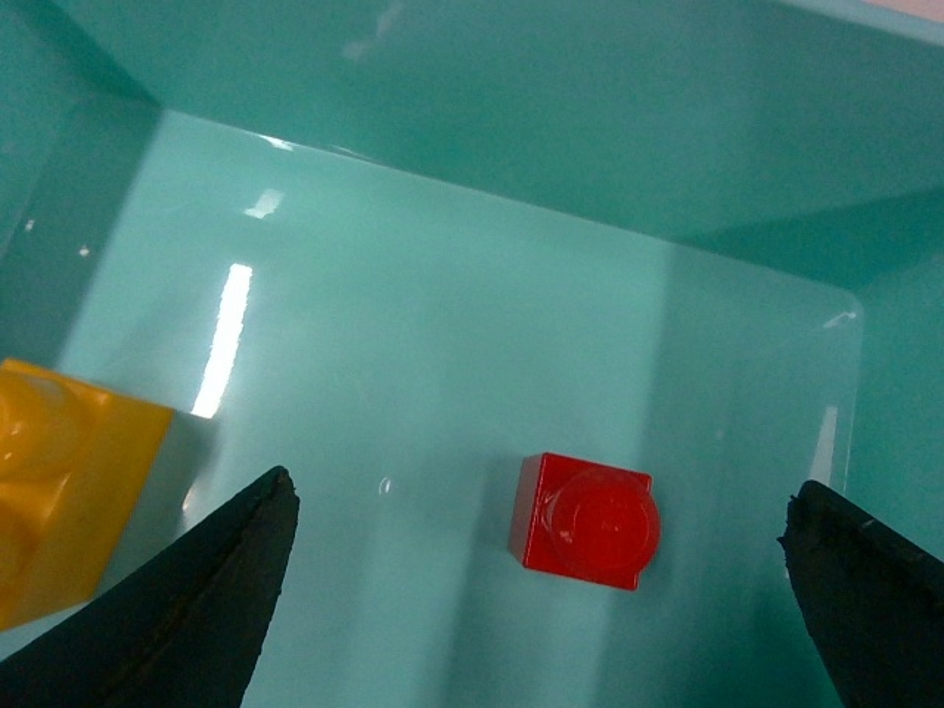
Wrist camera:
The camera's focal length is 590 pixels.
(1) How does the arm need to move the fingertips, in the gripper frame, to reach the red block @ 586,519 (centimetres)? Answer in a sentence.
Solution: The gripper-frame move from the fingertips to the red block @ 586,519 is 1.5 centimetres to the right, 2.8 centimetres down and 2.5 centimetres forward.
